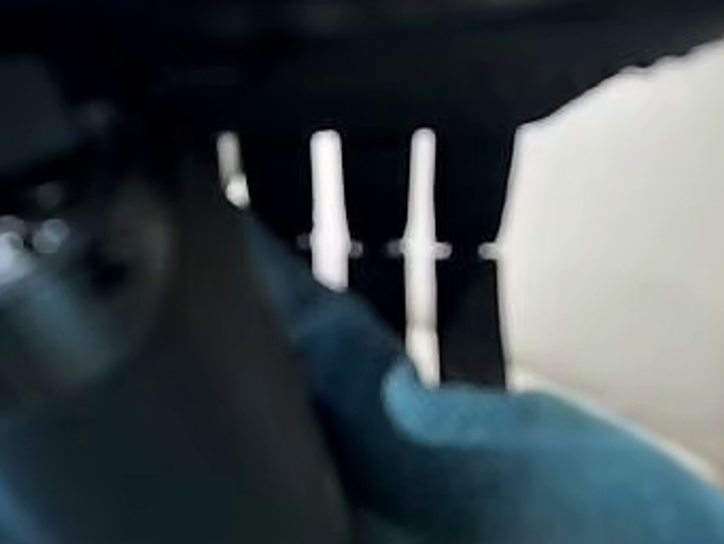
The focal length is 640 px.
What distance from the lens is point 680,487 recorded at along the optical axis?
0.097 m

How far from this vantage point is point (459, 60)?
0.206 feet

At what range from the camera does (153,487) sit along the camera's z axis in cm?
7.1

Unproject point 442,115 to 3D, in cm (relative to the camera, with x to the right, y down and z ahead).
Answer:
(1.0, -1.9, 7.7)

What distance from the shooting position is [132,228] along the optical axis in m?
0.062

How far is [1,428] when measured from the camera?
0.200 feet

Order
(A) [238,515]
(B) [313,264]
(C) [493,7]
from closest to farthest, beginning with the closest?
(C) [493,7] → (A) [238,515] → (B) [313,264]

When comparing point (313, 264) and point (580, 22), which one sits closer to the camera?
point (580, 22)

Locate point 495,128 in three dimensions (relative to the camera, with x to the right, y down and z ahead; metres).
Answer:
(0.017, -0.019, 0.082)

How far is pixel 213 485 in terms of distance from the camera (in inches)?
2.91

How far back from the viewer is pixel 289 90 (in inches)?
2.67

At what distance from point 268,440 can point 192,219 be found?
2.8 cm

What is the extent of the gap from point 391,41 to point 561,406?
69 mm

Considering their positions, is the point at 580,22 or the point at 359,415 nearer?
the point at 580,22

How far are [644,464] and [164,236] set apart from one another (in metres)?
0.078

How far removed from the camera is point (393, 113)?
0.248ft

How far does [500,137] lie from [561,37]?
0.088 feet

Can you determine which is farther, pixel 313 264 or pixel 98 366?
pixel 313 264

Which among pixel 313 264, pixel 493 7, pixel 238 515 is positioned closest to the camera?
pixel 493 7

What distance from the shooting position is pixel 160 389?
2.57 inches

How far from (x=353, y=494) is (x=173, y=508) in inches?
1.21

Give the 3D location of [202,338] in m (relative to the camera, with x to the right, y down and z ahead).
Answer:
(-0.017, 0.007, 0.067)

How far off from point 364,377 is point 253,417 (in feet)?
0.072
